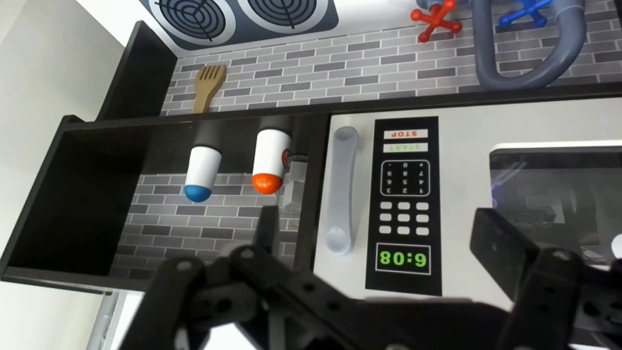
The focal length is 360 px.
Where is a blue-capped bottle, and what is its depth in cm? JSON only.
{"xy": [203, 167], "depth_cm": 38.2}
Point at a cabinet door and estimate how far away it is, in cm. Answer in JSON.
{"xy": [464, 170], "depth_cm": 25.0}
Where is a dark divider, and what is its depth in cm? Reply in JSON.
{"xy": [316, 194], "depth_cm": 27.4}
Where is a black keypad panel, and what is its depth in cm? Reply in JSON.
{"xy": [403, 286], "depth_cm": 23.3}
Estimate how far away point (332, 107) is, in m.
0.298
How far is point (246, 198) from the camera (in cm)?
43.3
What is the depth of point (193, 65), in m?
0.558
